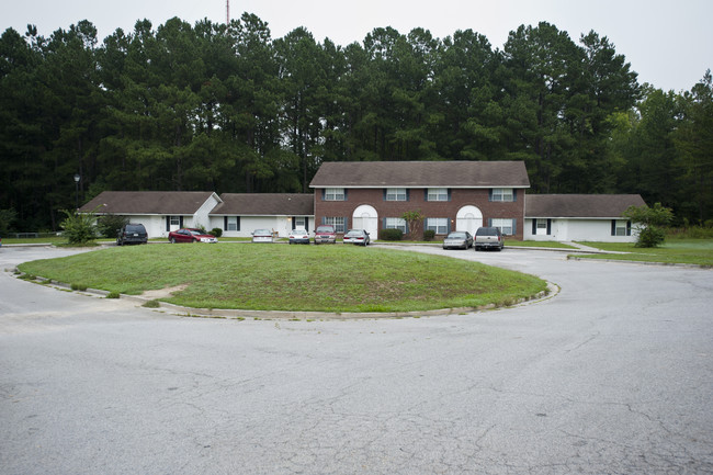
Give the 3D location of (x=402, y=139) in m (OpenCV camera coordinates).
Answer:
(6.11, -13.11, 65.25)

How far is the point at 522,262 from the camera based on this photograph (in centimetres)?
2539

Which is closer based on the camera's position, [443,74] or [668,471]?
[668,471]

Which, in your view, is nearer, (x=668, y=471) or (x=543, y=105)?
(x=668, y=471)

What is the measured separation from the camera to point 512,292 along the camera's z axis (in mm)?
14781

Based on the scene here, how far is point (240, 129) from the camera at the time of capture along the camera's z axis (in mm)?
68875

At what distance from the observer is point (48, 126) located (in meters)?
64.7

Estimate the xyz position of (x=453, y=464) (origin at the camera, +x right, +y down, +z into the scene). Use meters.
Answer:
(0.82, 1.91, 4.09)

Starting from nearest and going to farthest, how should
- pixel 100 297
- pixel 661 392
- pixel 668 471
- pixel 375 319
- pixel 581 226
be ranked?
pixel 668 471 → pixel 661 392 → pixel 375 319 → pixel 100 297 → pixel 581 226

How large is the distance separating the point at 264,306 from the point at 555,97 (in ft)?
204

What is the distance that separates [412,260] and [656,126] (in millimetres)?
61935

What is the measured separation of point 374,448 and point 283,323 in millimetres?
6587

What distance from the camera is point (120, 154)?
63.8 m

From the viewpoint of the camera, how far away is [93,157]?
67.9m

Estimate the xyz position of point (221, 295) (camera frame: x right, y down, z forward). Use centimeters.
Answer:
(-374, 161, 1343)

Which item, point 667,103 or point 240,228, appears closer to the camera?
point 240,228

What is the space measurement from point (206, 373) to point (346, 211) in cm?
4361

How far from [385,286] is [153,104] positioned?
54976 mm

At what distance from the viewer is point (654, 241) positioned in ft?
118

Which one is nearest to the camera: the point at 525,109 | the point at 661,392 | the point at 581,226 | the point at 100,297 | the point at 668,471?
the point at 668,471

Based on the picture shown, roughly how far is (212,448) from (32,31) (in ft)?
307

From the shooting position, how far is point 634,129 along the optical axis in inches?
2758

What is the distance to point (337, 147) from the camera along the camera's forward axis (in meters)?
69.2
